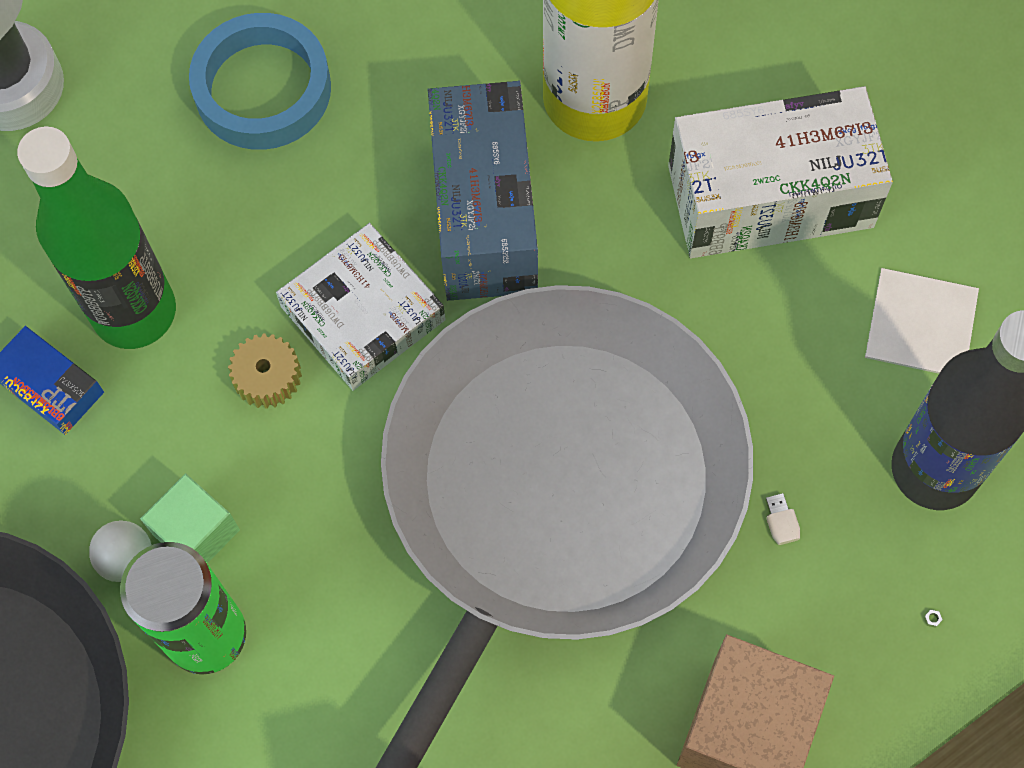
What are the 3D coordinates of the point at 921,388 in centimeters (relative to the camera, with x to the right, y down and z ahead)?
(27.8, 0.3, 117.2)

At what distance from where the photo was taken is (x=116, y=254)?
1.068 meters

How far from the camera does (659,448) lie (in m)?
1.156

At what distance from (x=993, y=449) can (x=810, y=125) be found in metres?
0.269

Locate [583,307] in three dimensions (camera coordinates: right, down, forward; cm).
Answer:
(4.8, -5.1, 116.2)

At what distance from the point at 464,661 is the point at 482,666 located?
0.165ft

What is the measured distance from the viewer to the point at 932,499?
1.124 m

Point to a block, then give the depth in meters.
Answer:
[191,519], 1.105 meters

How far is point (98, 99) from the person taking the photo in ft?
4.140

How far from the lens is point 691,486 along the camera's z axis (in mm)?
1146

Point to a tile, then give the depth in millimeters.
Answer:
(920,321), 1186 millimeters

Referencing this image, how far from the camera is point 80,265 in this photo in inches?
41.83

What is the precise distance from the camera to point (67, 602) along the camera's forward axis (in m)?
1.107

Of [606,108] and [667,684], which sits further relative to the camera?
[606,108]

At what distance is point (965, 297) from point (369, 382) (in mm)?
415

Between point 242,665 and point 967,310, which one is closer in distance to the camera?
point 242,665

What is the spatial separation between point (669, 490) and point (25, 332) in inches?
17.64

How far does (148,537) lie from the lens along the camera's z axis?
1122 mm
